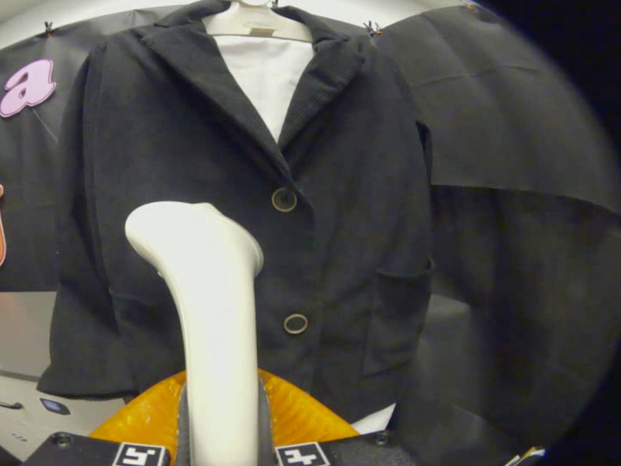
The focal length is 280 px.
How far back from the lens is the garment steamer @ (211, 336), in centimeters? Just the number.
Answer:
10
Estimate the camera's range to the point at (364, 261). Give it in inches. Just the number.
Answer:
11
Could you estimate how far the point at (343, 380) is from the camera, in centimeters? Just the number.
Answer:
27
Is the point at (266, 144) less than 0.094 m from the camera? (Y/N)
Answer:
N
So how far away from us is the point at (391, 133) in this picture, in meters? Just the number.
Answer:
0.29
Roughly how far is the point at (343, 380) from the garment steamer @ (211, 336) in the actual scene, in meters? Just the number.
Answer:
0.24
